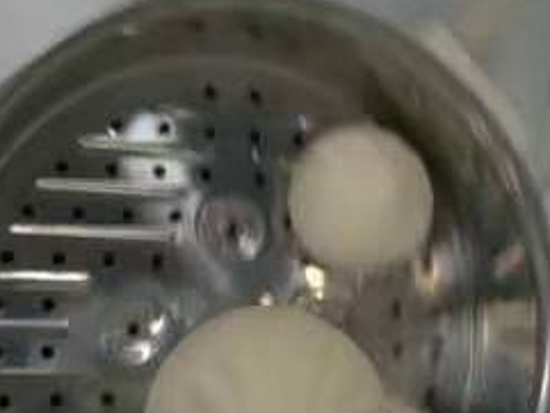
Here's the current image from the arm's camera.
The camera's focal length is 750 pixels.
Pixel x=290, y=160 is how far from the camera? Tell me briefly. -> It's roughly 41.7 centimetres from the lens.
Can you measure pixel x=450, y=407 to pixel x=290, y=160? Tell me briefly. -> Looks like 15.9 centimetres.
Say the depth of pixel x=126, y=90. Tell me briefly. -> It's roughly 39.6 centimetres from the lens.
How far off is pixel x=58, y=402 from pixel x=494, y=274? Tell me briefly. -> Close to 23.3 centimetres.
